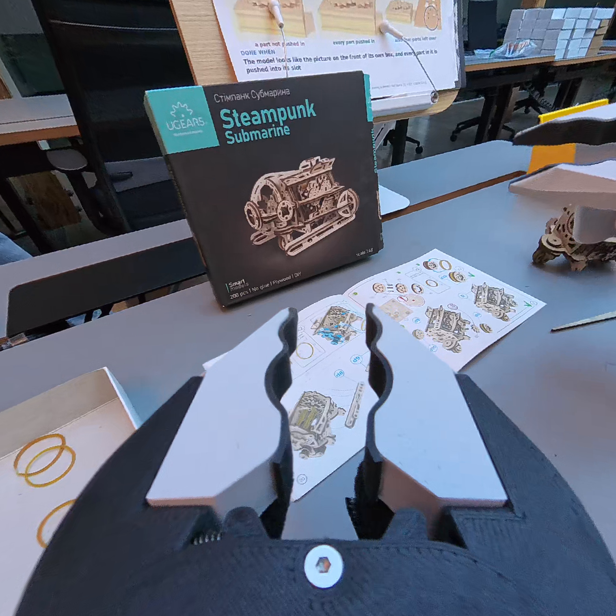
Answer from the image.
Prompt: Please report how much more distance separates the camera from the thin wooden stick at (597,318) than from the grey table at (576,434). Answer in cm. Roughly is fine. Number only.
Response: 8

Prompt: Farther one, the open booklet at (429,312) or the spot at pixel (36,30)?
Response: spot at pixel (36,30)

Prompt: Estimate depth: the kit box at (277,185). Answer in cm. Roughly is fine. Number only.
Response: 31

Prompt: Please report the distance between the lens and the spot at pixel (592,70). Answer in cm. Roughly is fine. Number only.
Response: 283

